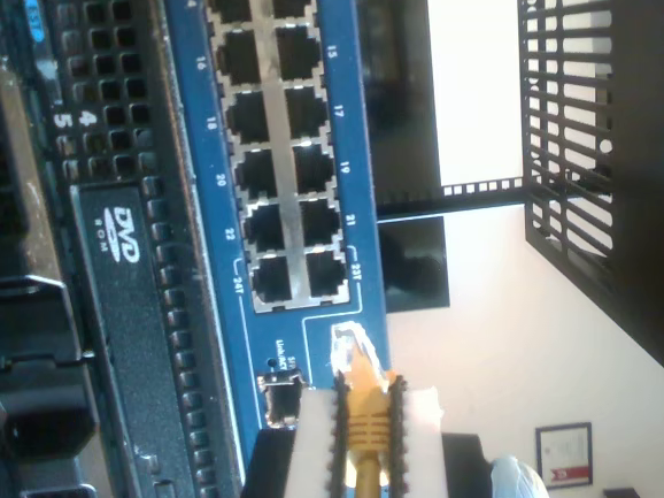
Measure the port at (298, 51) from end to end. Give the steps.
True span: about 1.2 cm
Opposite edges: (296, 28), (302, 78)
Apparent span = sqrt((302 - 296)^2 + (78 - 28)^2) = 50 px
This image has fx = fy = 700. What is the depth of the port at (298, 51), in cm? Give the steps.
Distance from the camera = focal length * true span / apparent span = 700 * 1.2 / 50 = 16.8 cm
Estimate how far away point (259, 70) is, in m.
0.170
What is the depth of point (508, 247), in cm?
384.8
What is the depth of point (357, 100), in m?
0.174
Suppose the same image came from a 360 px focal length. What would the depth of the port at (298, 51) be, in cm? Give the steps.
Distance from the camera = focal length * true span / apparent span = 360 * 1.2 / 50 = 8.6 cm
